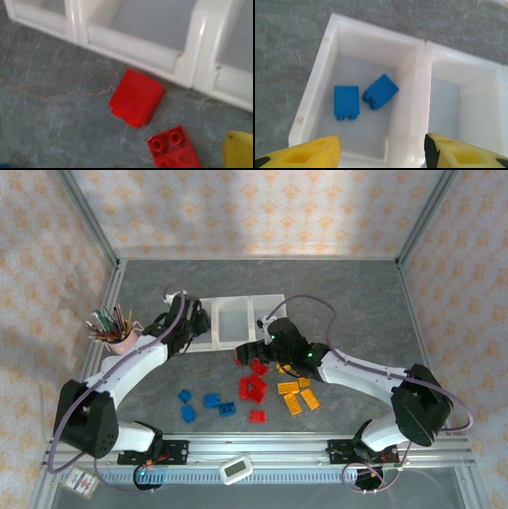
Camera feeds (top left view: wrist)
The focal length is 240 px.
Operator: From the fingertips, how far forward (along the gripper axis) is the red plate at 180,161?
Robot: 5.5 centimeters
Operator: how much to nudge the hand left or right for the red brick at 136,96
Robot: right by 2.7 centimeters
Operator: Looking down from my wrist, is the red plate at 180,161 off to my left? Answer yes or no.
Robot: no
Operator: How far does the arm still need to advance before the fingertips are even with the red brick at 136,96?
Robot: 9.5 centimeters
